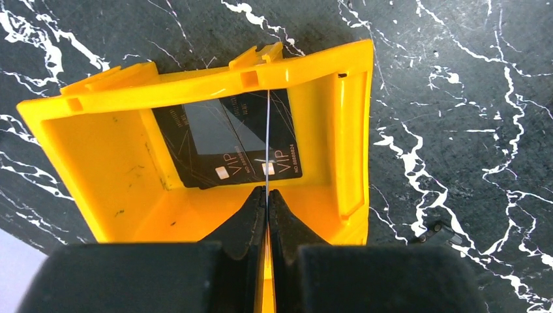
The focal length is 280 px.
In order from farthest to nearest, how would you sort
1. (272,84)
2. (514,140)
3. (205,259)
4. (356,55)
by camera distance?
1. (514,140)
2. (356,55)
3. (272,84)
4. (205,259)

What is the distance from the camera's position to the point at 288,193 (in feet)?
0.741

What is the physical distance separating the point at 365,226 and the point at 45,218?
0.334 metres

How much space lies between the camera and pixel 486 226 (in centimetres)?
23.0

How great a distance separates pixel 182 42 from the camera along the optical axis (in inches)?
7.40

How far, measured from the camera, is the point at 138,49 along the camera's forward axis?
0.195m

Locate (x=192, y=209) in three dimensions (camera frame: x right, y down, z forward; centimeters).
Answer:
(-6.4, 4.1, 22.8)

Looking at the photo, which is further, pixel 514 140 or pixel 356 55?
pixel 514 140

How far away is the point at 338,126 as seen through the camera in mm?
157

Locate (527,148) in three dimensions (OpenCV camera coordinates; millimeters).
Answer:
(176, -7, 191)

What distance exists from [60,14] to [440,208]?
1.036 feet

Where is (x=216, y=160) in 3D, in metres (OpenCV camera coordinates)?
(-0.045, 0.001, 0.229)

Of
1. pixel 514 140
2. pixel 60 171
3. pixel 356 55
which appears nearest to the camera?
pixel 356 55

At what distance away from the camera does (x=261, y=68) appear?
4.47 inches

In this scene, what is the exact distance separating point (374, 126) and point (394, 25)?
0.065m

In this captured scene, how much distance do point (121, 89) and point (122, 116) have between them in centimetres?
8.3

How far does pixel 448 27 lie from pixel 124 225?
244 millimetres

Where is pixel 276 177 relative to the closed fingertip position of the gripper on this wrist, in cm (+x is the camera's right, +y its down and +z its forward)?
(0.6, -0.3, 8.0)

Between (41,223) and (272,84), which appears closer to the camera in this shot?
(272,84)

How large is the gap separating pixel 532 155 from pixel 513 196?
0.036 metres

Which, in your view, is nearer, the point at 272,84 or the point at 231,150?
the point at 272,84

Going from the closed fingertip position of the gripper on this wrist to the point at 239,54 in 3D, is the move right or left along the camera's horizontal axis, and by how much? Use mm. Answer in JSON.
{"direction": "left", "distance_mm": 19}

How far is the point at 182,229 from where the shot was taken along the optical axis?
0.211 metres

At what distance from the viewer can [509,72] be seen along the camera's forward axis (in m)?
0.169

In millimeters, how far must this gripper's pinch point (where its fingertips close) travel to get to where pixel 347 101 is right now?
65

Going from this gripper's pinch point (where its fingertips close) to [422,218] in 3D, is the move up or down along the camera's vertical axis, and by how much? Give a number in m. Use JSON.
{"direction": "down", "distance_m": 0.032}

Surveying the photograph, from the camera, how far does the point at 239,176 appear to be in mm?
234
